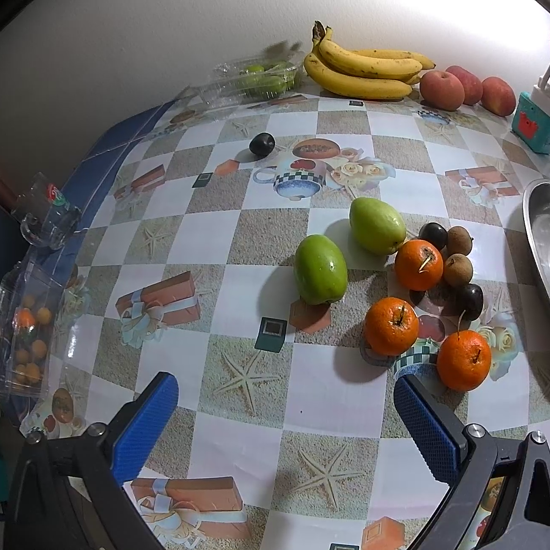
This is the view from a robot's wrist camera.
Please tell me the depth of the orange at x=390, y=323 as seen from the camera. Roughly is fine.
Approximately 15 centimetres.
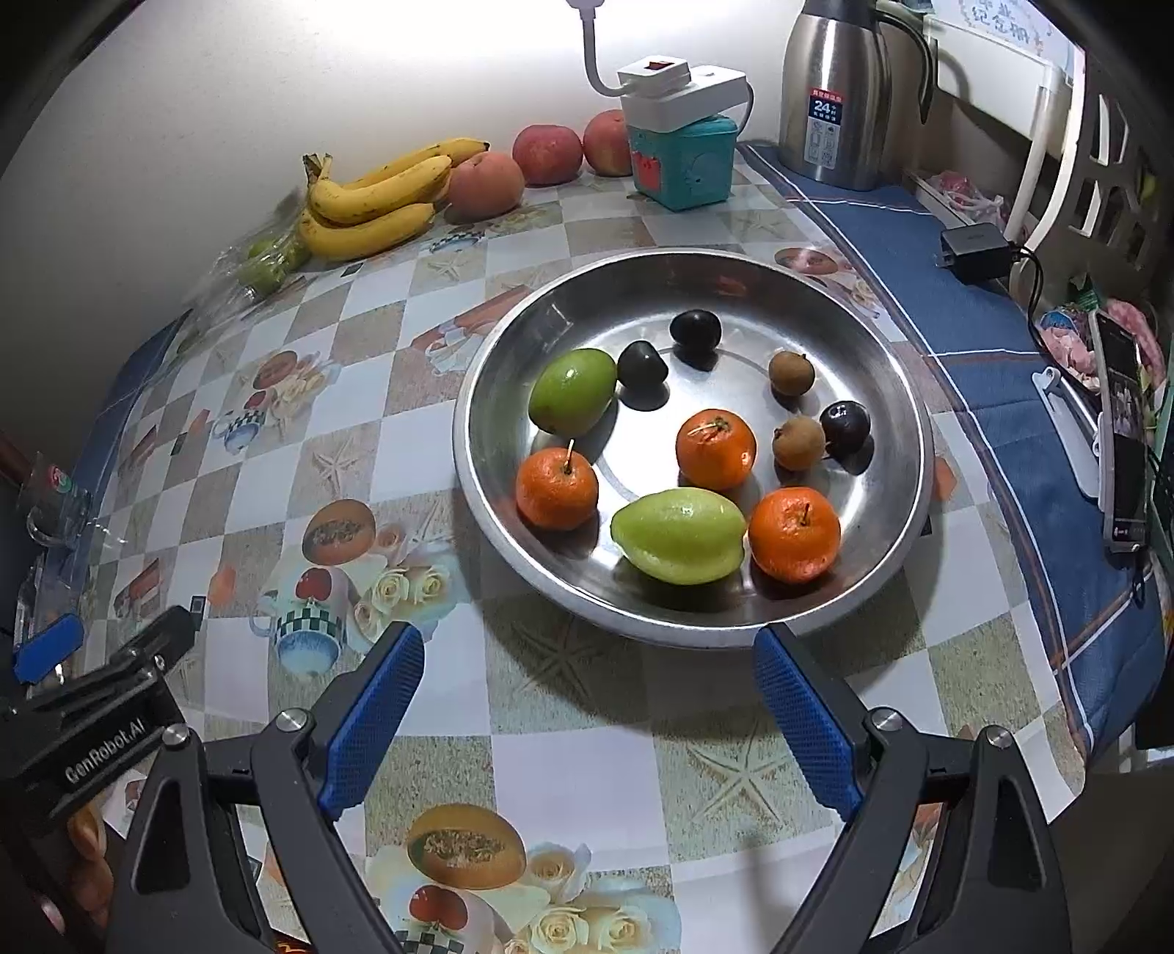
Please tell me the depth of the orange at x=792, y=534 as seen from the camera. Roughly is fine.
Approximately 16 centimetres.
